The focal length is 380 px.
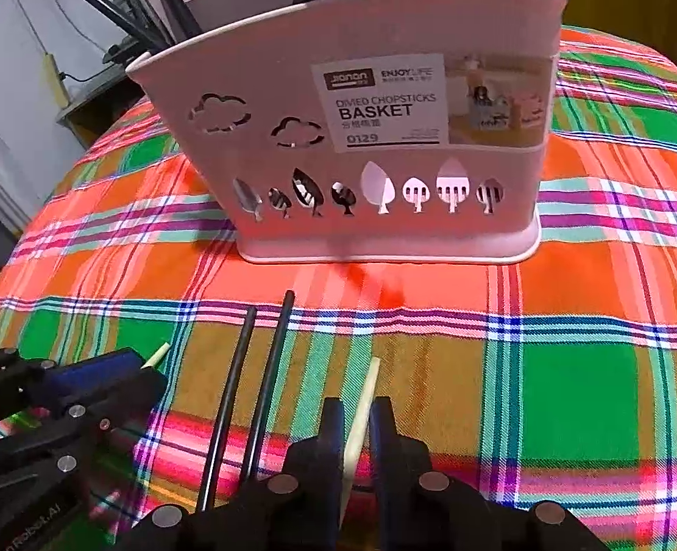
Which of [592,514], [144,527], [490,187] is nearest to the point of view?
[144,527]

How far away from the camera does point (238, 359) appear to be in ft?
0.489

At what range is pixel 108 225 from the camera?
0.245 m

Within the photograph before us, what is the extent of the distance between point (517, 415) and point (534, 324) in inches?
1.40

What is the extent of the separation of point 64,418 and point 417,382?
0.430 feet

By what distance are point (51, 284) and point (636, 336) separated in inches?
14.00

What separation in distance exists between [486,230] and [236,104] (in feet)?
0.346

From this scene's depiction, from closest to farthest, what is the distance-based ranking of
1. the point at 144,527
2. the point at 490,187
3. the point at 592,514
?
the point at 144,527
the point at 592,514
the point at 490,187

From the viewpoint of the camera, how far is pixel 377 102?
0.107 metres

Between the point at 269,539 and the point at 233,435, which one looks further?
the point at 233,435

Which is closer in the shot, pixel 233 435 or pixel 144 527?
pixel 144 527

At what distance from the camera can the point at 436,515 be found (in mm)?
65

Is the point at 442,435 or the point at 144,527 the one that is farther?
the point at 442,435

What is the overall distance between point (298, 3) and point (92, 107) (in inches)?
61.03

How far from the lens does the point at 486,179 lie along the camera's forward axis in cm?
12.3

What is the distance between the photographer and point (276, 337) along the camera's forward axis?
150 millimetres

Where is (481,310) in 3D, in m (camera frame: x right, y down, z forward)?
(0.054, 0.012, 0.135)

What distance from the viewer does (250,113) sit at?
11.8 cm

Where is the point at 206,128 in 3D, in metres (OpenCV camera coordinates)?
(-0.049, -0.056, 0.127)

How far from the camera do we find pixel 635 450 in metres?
0.086

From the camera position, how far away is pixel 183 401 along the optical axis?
14.4cm

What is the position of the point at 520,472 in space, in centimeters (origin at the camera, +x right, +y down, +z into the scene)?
(5.7, 6.1, 9.6)

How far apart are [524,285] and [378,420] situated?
0.264 ft
